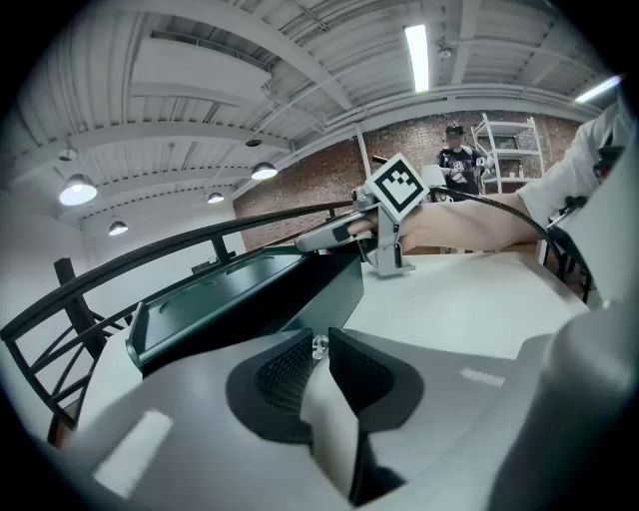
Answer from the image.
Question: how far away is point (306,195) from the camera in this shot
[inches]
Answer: Point (306,195) sits 145.3 in from the camera.

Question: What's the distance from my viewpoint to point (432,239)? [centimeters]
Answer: In camera coordinates, point (432,239) has a depth of 20.8 cm.

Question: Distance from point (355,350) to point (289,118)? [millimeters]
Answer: The distance separating point (289,118) and point (355,350) is roughly 3570 mm.

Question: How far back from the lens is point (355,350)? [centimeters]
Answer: The z-distance from the camera to point (355,350) is 7.3 cm.

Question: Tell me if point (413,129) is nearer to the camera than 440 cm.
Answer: yes

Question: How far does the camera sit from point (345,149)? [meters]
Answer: The distance between the lens and point (345,149) is 2.877 m.

